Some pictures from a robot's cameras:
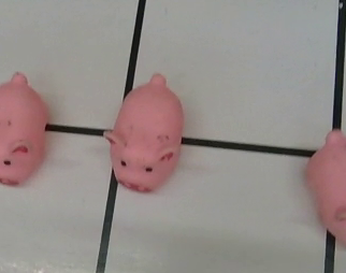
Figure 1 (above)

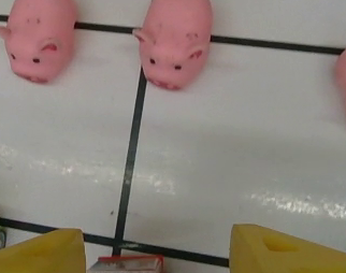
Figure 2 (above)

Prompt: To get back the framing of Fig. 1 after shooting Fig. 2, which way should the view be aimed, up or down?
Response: up

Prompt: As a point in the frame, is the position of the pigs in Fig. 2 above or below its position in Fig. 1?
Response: above

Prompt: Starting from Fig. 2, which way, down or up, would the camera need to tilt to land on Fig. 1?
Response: up

